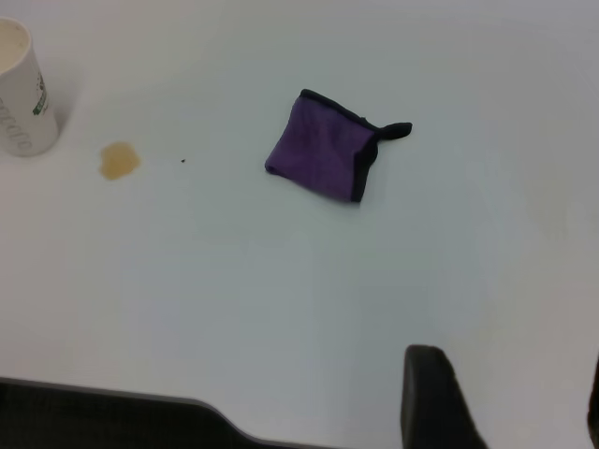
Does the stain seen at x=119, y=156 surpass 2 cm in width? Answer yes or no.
yes
